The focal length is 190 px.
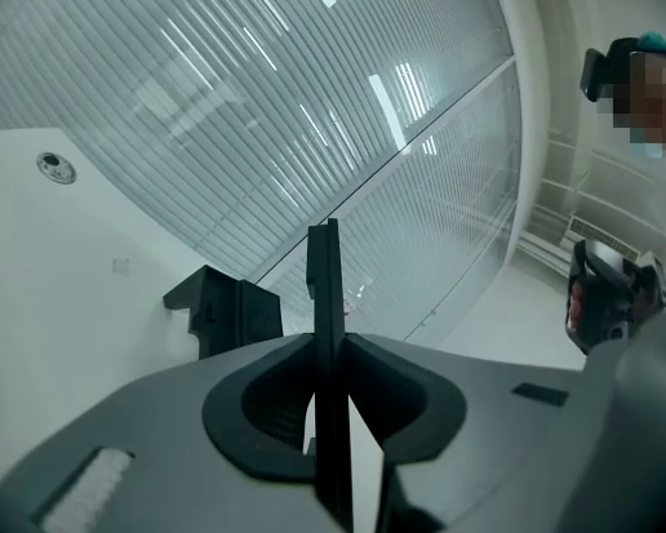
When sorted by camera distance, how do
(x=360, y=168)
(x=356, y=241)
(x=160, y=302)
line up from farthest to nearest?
(x=356, y=241) > (x=360, y=168) > (x=160, y=302)

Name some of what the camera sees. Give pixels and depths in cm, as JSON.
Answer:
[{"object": "phone", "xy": [226, 311], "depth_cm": 18.3}]

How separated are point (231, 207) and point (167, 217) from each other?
136 millimetres

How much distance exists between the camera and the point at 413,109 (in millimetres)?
437

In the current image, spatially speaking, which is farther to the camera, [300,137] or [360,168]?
[360,168]

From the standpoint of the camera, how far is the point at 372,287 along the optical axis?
759 mm

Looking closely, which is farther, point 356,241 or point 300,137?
point 356,241

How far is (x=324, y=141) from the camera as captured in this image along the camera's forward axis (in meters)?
0.38

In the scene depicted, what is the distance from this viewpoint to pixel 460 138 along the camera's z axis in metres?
0.59

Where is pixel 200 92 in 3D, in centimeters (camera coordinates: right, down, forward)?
(-23.0, -29.6, 21.5)

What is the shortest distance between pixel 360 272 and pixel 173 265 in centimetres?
54.8

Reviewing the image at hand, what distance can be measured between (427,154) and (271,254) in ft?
1.93

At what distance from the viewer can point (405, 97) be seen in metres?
0.41

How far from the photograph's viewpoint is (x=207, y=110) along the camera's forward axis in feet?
0.79

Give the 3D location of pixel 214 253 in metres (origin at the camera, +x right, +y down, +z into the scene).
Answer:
(-0.268, -0.024, 0.400)

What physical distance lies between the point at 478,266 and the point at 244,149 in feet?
5.62

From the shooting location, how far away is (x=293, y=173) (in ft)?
1.28

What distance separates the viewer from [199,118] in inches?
9.48
